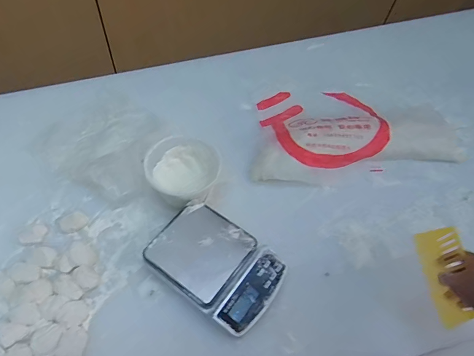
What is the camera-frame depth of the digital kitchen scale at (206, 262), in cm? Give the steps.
Opposite edges: (165, 227), (268, 308)
Real size across the view ≈ 23.0 cm
Size in the image = √((268 - 165)² + (308 - 227)²) = 131 px
Focal length ≈ 340 px
Depth = focal length × real size / size in the image = 340 × 23.0 / 131 = 59.7 cm
